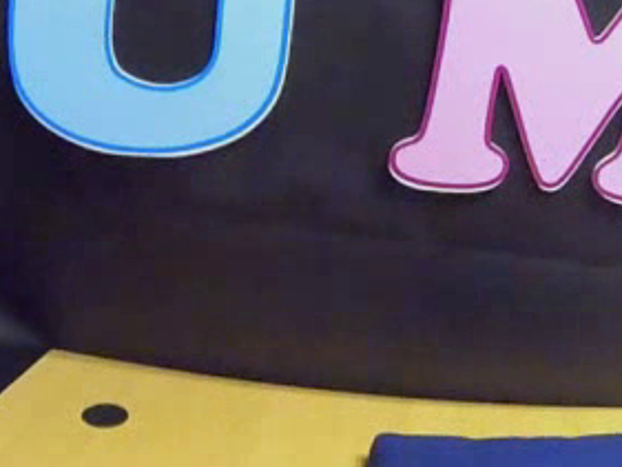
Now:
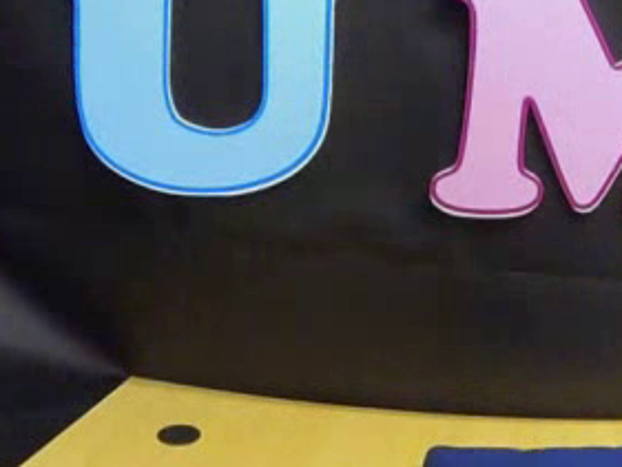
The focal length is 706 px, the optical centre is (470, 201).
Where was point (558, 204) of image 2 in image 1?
[524, 181]
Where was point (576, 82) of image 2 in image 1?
[552, 54]
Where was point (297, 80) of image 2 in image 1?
[253, 34]
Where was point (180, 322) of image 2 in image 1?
[107, 292]
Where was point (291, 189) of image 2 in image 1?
[237, 152]
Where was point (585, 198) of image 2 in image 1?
[552, 175]
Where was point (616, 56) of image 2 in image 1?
[595, 29]
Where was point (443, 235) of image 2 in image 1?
[398, 209]
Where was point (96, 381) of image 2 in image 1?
[14, 355]
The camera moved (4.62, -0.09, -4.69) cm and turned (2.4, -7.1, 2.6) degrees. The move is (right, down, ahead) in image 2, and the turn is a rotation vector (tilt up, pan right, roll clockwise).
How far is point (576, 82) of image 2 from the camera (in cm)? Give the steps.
Same point in image 1: (552, 54)
Lens distortion: too large to triangulate
Estimated depth ≈ 73.0 cm
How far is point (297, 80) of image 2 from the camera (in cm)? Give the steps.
Same point in image 1: (253, 34)
Lens distortion: too large to triangulate
Estimated depth ≈ 71.6 cm
